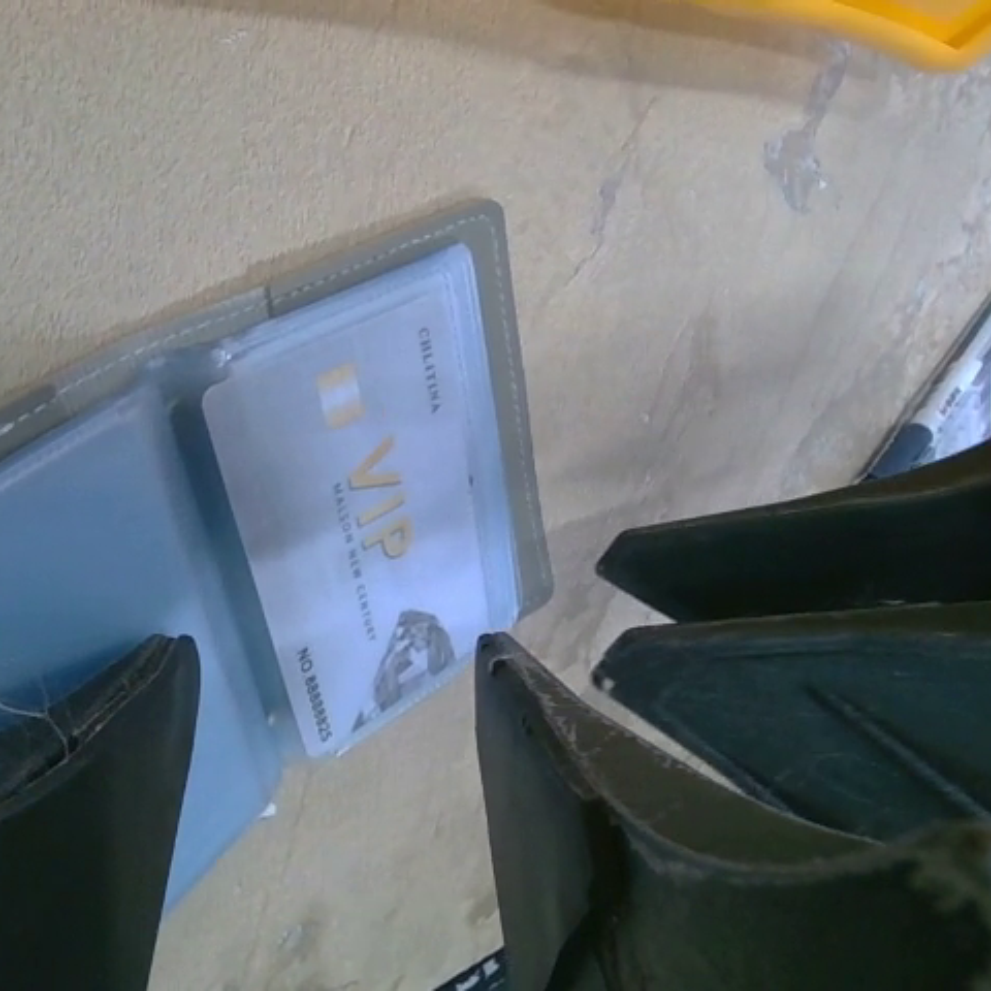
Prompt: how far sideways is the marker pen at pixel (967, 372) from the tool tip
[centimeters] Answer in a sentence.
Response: To be in line with the marker pen at pixel (967, 372), the fingertips should slide 24.6 centimeters to the right.

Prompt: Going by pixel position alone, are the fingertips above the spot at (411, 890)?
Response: Yep.

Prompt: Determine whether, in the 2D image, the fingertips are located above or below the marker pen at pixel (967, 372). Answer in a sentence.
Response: In the 2D image, the fingertips are below the marker pen at pixel (967, 372).

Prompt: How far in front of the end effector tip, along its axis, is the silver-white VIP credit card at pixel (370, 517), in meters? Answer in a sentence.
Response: Only counting the approach direction, the silver-white VIP credit card at pixel (370, 517) is forward of the fingertip plane by 0.037 meters.

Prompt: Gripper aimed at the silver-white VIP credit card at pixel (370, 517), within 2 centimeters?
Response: Yep.

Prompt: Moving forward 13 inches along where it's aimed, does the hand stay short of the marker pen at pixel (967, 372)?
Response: Nope.

